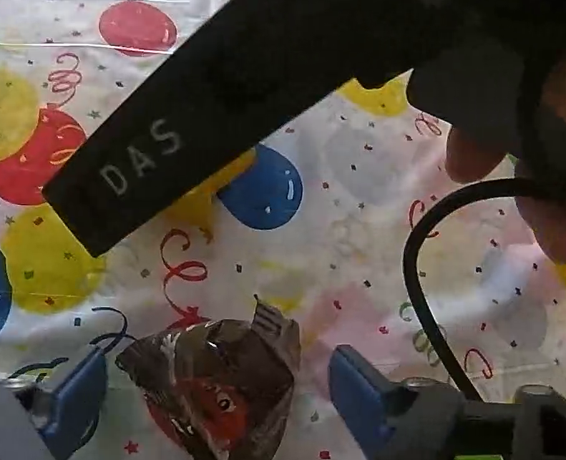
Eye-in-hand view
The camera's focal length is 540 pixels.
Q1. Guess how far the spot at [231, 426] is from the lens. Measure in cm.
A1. 14 centimetres

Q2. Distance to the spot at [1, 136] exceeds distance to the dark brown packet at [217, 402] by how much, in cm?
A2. 6 centimetres

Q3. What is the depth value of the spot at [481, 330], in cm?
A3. 21 centimetres

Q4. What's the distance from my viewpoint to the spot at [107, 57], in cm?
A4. 24 centimetres

